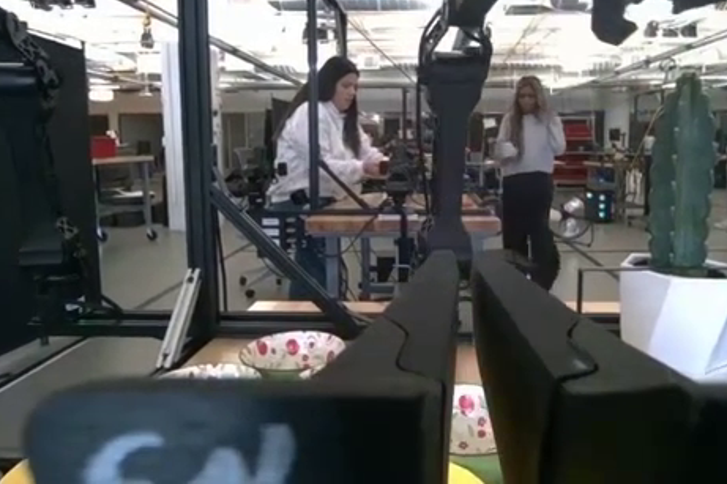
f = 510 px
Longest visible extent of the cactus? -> 21.8 centimetres
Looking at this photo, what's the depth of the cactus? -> 56.0 centimetres
